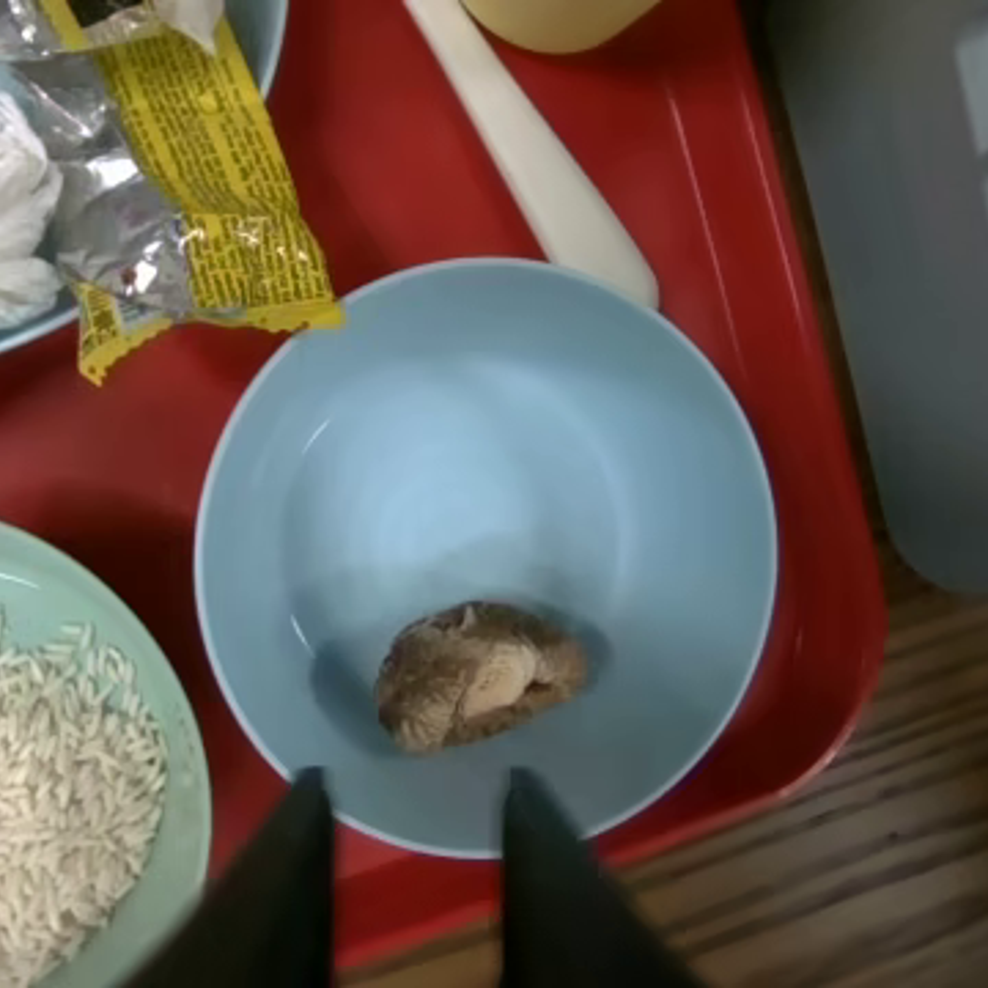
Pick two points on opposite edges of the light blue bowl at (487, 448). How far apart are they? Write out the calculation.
Actual size ~ 11.8 cm
Edges: (353, 824), (617, 297)
Size in the image = sqrt((617 - 353)**2 + (824 - 297)**2) = 589 px
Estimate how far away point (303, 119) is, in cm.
21.7
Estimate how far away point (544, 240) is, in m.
0.221
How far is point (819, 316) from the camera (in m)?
0.244
